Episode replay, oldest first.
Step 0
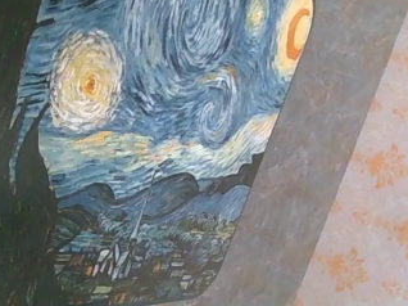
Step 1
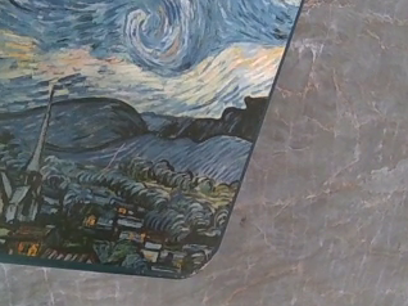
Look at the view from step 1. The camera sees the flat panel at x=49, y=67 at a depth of 11.7 centimeters.
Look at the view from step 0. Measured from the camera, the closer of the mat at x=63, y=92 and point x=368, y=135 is the mat at x=63, y=92.
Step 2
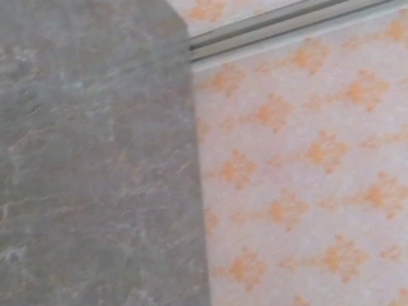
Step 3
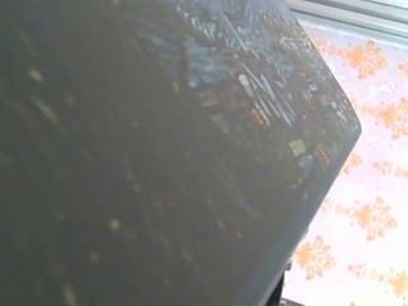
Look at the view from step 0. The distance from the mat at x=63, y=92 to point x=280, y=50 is 10.7 centimeters.
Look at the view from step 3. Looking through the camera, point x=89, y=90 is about 6.5 centimeters away.
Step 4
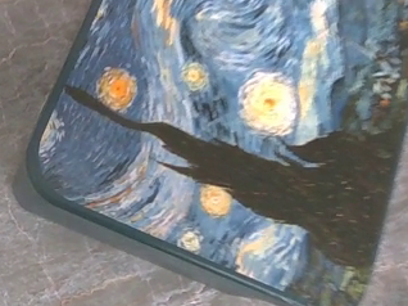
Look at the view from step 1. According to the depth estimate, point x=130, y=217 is 14.3 centimeters from the camera.
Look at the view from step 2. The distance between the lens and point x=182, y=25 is 74.0 centimeters.
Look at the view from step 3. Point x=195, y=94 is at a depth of 8.2 centimeters.
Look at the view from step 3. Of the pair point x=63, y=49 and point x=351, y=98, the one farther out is point x=351, y=98.
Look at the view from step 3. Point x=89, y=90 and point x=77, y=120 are 0.5 centimeters apart.
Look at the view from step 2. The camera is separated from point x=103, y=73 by 49.5 centimeters.
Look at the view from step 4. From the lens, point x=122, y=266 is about 22.2 centimeters away.
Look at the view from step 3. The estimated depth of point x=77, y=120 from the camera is 6.1 centimeters.
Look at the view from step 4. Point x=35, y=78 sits 21.9 centimeters from the camera.
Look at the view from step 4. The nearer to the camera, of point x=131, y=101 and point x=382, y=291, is point x=131, y=101.
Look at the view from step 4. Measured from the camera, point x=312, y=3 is 19.5 centimeters away.
